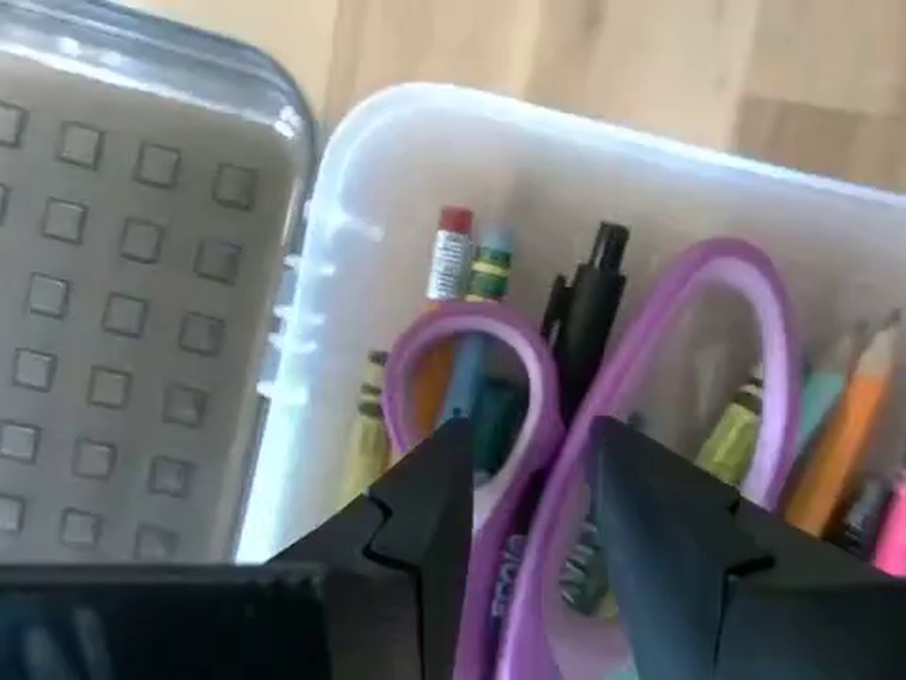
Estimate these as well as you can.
Input: In the camera's view, shifting the gripper which way, left or right, would narrow the sideways gap to the lid located at x=68, y=284?
Output: left
Input: Sweeping the black pen located at x=587, y=284 farther from the lid located at x=68, y=284: fingers go on which side of the black pen located at x=587, y=284, right or left, in the camera view?
Output: left
